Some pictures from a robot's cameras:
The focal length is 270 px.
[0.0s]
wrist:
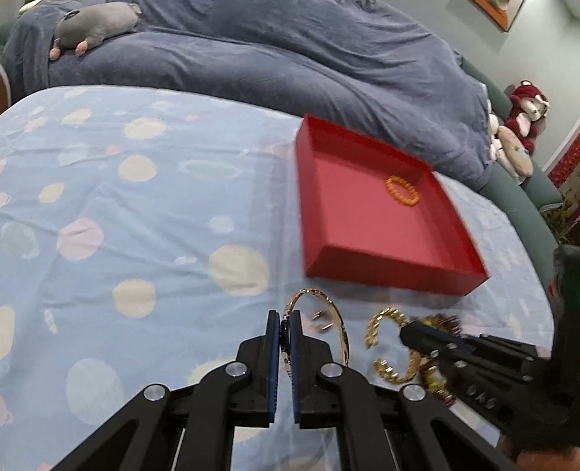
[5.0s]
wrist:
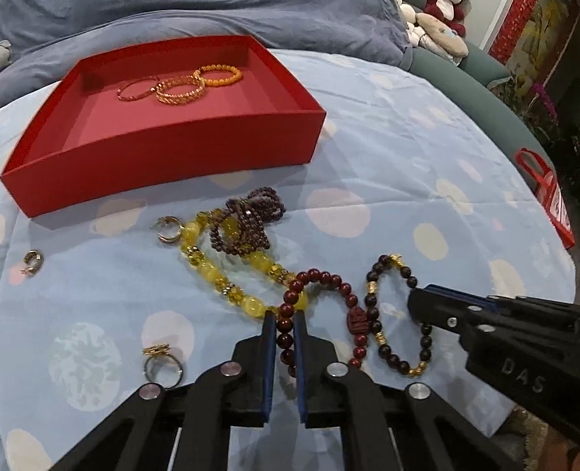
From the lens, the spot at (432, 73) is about 0.879 m away.
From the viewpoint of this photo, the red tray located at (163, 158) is 0.154 m away.
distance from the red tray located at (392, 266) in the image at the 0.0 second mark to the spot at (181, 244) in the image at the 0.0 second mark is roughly 0.190 m
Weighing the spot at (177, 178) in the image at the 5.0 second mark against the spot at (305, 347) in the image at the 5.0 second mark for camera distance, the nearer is the spot at (305, 347) in the image at the 5.0 second mark.
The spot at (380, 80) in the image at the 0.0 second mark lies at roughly 1.057 m from the camera.
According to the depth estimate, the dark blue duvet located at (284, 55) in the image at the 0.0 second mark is 0.916 m from the camera.
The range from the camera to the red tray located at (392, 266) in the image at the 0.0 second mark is 0.229 m.
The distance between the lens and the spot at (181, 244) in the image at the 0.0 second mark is 0.216 m.
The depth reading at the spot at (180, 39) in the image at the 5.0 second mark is 0.256 m.
